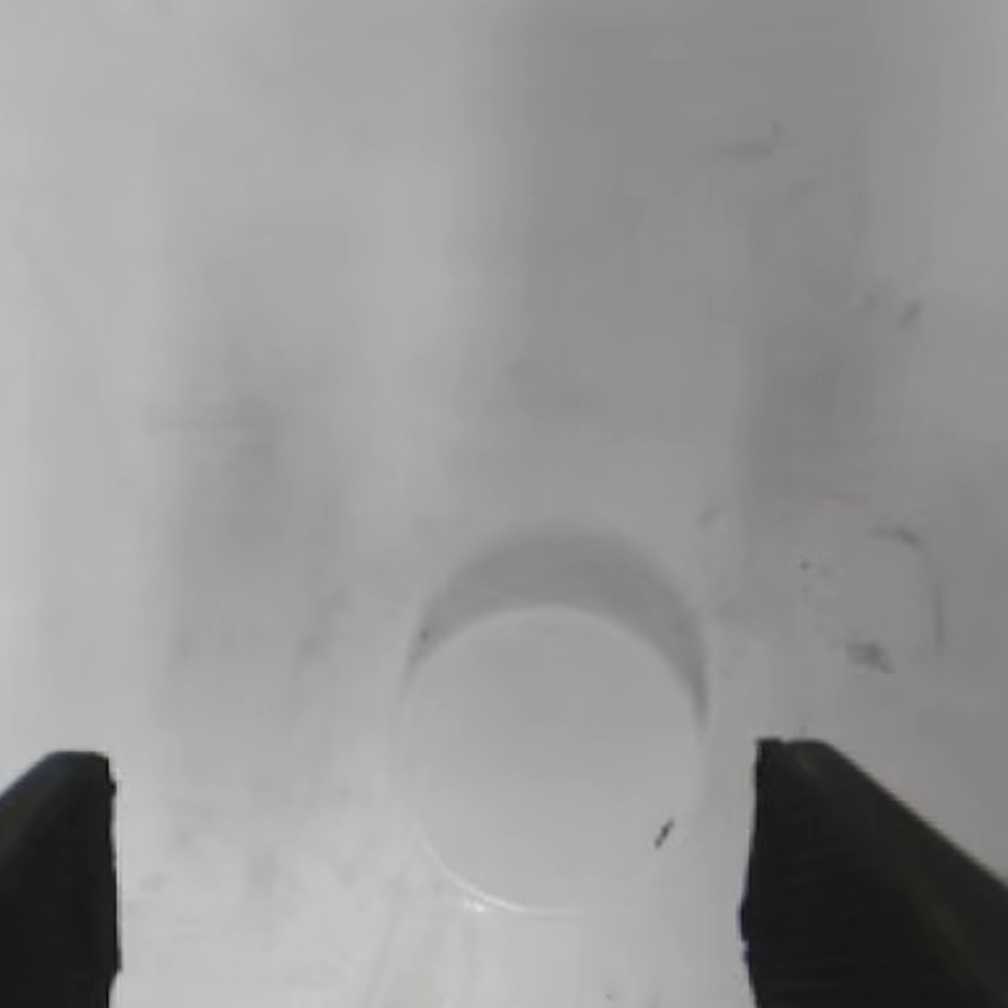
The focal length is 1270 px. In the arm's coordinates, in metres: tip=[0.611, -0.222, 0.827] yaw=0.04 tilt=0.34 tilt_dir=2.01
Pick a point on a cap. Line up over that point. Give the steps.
Cap: pixel (550, 752)
Spot straight below the gripper: (472, 737)
Error right in the picture: about 0.010 m
Error up in the picture: about -0.002 m
Picture right, in the arm's axes = (cos(yaw), sin(yaw)) = (cos(0.04), sin(0.04)) = (0.999, 0.040)
Picture up, in the arm's axes = (-sin(yaw), cos(yaw)) = (-0.040, 0.999)
Move = error right * picture right + error up * picture up = 0.010 * (0.999, 0.040) + (-0.002) * (-0.040, 0.999) = (0.010, -0.002) m
Goal = tip + move = (0.611, -0.222) + (0.010, -0.002) = (0.621, -0.224) m
Length of the move = sqrt(0.010^2 + (-0.002)^2) = 0.010 m
Already lined up (within 0.02 m)? 0.010 < 0.02, so yes
